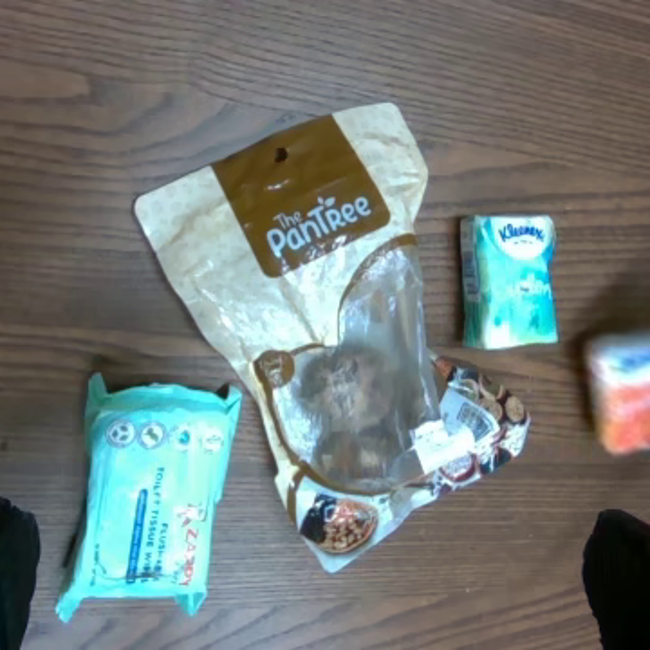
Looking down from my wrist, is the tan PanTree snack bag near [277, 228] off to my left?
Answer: Yes.
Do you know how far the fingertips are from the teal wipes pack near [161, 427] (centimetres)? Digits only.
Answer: 21.1
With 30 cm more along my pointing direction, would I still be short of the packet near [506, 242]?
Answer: No.
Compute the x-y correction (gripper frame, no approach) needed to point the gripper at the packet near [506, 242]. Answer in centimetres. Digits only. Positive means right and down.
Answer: (11.1, 2.8)
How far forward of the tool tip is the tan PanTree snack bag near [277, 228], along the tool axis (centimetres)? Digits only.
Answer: 20.6
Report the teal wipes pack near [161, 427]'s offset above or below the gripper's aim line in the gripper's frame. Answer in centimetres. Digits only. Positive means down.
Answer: 10.2
